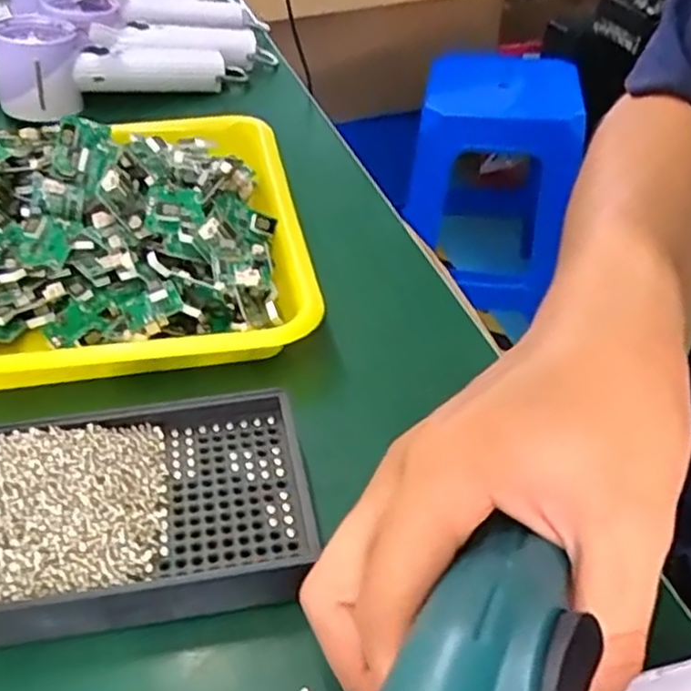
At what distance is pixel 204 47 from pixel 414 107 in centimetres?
112.3

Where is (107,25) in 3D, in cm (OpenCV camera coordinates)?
(-19.1, -25.6, 58.8)

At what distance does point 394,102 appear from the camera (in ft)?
5.27

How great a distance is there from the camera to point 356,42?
1.39m

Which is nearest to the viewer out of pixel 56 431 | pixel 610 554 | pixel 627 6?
pixel 610 554

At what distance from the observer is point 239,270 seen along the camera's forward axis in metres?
0.37

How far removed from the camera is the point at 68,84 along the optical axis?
0.56 m

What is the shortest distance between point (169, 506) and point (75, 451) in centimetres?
4.7

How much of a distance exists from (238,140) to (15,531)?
0.34m

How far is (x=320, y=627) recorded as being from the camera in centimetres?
20.9

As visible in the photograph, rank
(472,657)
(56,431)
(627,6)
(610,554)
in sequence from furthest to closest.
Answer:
(627,6), (56,431), (610,554), (472,657)

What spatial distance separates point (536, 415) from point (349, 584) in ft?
0.24

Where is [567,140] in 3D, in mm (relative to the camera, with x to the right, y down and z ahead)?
(354, -326, 1205)

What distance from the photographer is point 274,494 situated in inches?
11.09

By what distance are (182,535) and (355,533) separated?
0.272 ft

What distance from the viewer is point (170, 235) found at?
385 mm

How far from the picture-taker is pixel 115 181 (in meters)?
0.37

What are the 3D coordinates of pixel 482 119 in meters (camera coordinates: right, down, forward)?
(0.225, -0.372, 1.240)

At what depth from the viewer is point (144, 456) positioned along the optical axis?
11.46 inches

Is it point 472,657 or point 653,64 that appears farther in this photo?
point 653,64

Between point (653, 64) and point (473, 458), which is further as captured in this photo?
point (653, 64)

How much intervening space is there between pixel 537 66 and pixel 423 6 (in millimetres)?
252

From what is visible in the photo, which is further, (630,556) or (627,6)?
(627,6)
